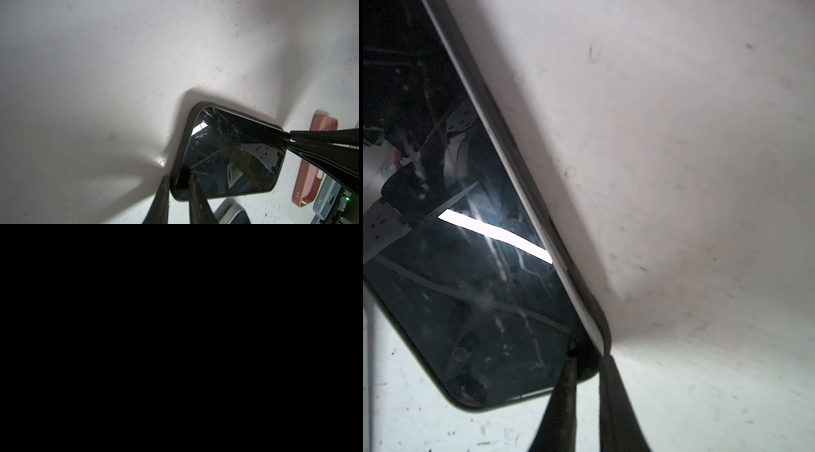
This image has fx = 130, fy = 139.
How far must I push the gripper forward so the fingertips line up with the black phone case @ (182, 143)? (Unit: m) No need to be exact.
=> 0.01 m
